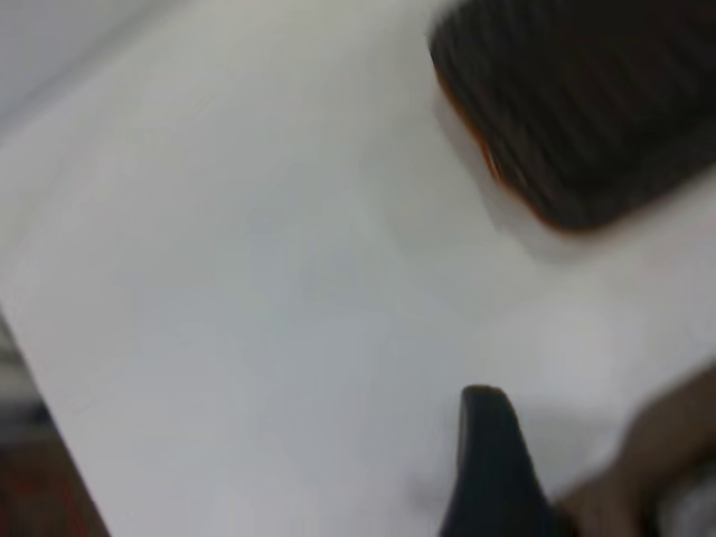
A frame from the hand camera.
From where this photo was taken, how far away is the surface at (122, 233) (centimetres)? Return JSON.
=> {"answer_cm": 65.2}
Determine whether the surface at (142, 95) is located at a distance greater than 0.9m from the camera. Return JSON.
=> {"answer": false}
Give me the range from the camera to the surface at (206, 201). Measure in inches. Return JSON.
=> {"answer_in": 25.1}
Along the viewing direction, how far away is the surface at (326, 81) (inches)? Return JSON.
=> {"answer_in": 24.9}
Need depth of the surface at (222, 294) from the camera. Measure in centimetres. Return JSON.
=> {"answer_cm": 61.9}
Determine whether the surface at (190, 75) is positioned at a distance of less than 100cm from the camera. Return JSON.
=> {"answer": true}
